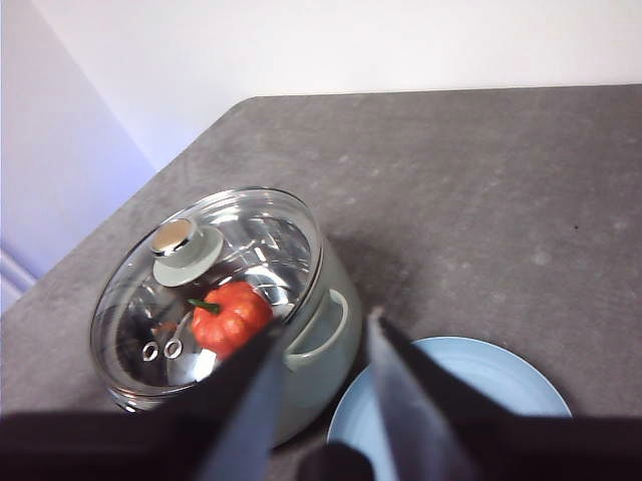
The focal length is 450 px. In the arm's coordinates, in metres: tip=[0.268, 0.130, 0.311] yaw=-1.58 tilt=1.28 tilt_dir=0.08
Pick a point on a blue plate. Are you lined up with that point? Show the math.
Blue plate: at (487, 366)
Where the gripper would land if lowered vertically: below the picture
Offset right in the picture ≈ 0.071 m
Offset up in the picture ≈ 0.157 m
Picture right, in the arm's axes = (cos(yaw), sin(yaw)) = (cos(-1.58), sin(-1.58)) = (-0.009, -1.000)
Picture up, in the arm's axes = (-sin(yaw), cos(yaw)) = (1.000, -0.009)
Move = offset right × picture right + offset up × picture up = 0.071 × (-0.009, -1.000) + 0.157 × (1.000, -0.009) = (0.156, -0.072) m
Target = tip + move = (0.268, 0.130) + (0.156, -0.072) = (0.424, 0.058) m
Distance to move = √(0.156² + (-0.072)²) = 0.172 m
Lined up (within 0.02 m)? 0.172 ≥ 0.02, so no
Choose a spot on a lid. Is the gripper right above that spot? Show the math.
Lid: at (255, 235)
Where the gripper would land if lowered vertically: below the picture
Offset right in the picture ≈ -0.140 m
Offset up in the picture ≈ 0.317 m
Picture right, in the arm's axes = (cos(yaw), sin(yaw)) = (cos(-1.58), sin(-1.58)) = (-0.009, -1.000)
Picture up, in the arm's axes = (-sin(yaw), cos(yaw)) = (1.000, -0.009)
Move = offset right × picture right + offset up × picture up = -0.140 × (-0.009, -1.000) + 0.317 × (1.000, -0.009) = (0.318, 0.137) m
Target = tip + move = (0.268, 0.130) + (0.318, 0.137) = (0.586, 0.267) m
Distance to move = √(0.318² + 0.137²) = 0.346 m
Lined up (within 0.02 m)? 0.346 ≥ 0.02, so no
